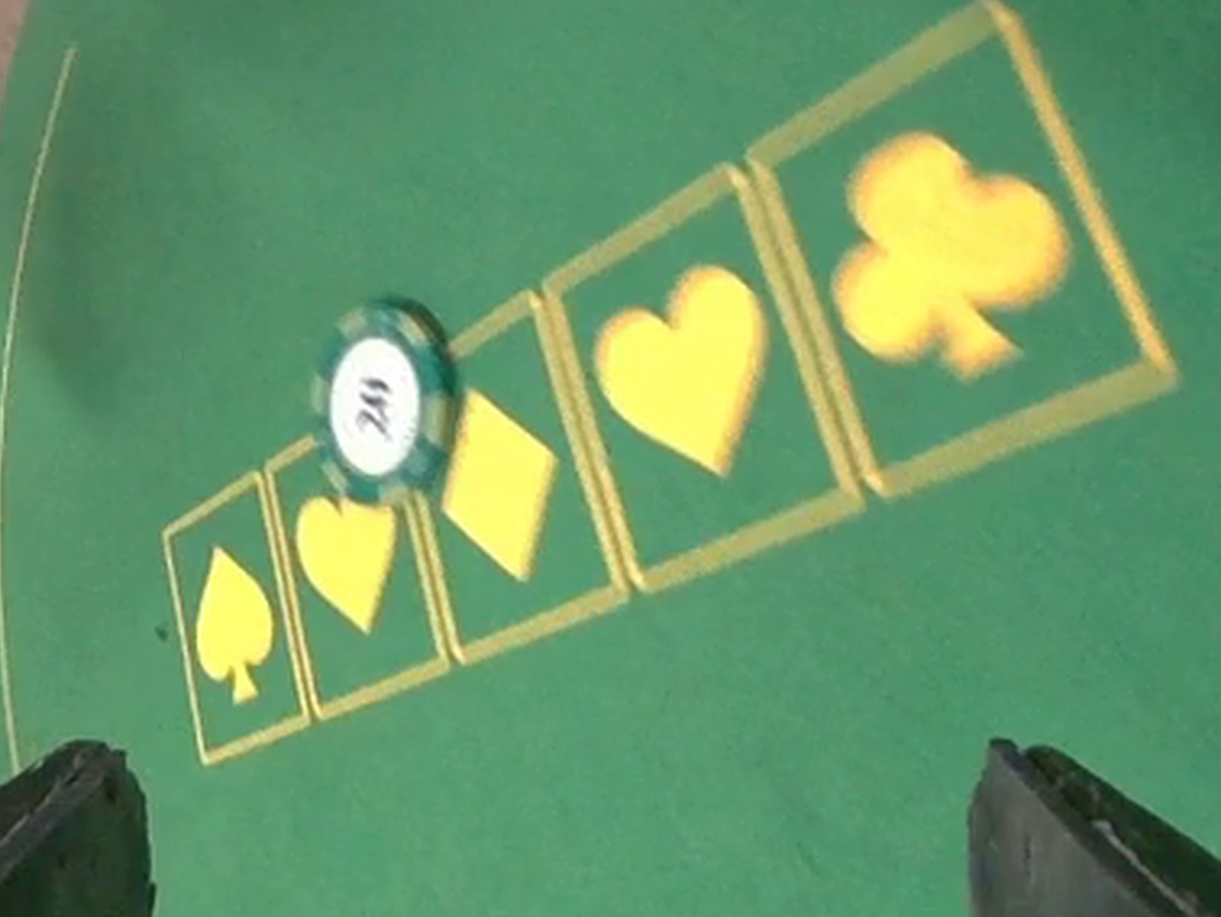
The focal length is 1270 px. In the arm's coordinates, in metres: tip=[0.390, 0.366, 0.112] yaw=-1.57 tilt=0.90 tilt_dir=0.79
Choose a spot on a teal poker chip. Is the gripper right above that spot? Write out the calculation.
Teal poker chip: pixel (386, 392)
Where the gripper would land: (1026, 715)
Gap right in the image ≈ -0.123 m
Gap up in the image ≈ 0.052 m
Image right, in the arm's axes = (cos(yaw), sin(yaw)) = (cos(-1.57), sin(-1.57)) = (0.001, -1.000)
Image up, in the arm's axes = (-sin(yaw), cos(yaw)) = (1.000, 0.001)
Move = gap right × image right + gap up × image up = -0.123 × (0.001, -1.000) + 0.052 × (1.000, 0.001) = (0.052, 0.123) m
Target = tip + move = (0.390, 0.366) + (0.052, 0.123) = (0.442, 0.489) m
Length of the move = √(0.052² + 0.123²) = 0.134 m
Lined up (within 0.02 m)? 0.134 ≥ 0.02, so no
